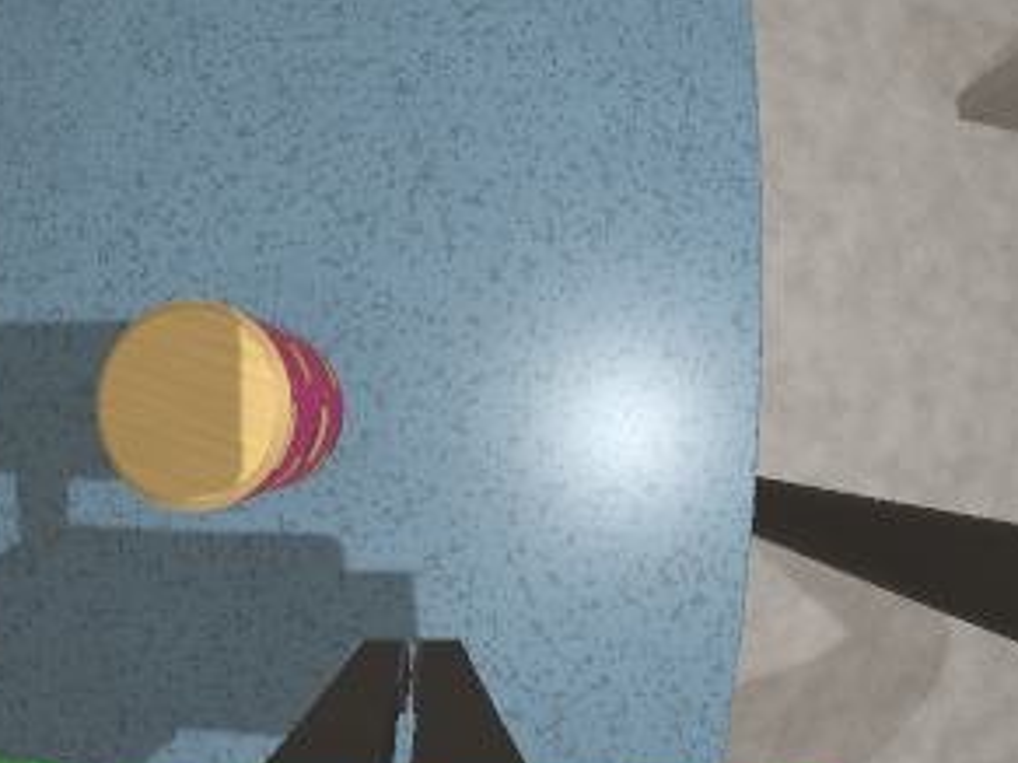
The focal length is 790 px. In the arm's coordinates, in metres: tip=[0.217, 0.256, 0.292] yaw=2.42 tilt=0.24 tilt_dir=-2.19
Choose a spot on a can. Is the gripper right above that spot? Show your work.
Can: at (215, 407)
Where the gripper would land: (454, 517)
Offset right in the image ≈ -0.076 m
Offset up in the image ≈ 0.050 m
Image right, in the arm's axes = (cos(yaw), sin(yaw)) = (cos(2.42), sin(2.42)) = (-0.751, 0.661)
Image up, in the arm's axes = (-sin(yaw), cos(yaw)) = (-0.661, -0.751)
Move = offset right · image right + offset up · image up = -0.076 · (-0.751, 0.661) + 0.050 · (-0.661, -0.751) = (0.024, -0.088) m
Goal = tip + move = (0.217, 0.256) + (0.024, -0.088) = (0.241, 0.168) m
Length of the move = √(0.024² + (-0.088)²) = 0.091 m
Lined up (within 0.02 m)? 0.091 ≥ 0.02, so no
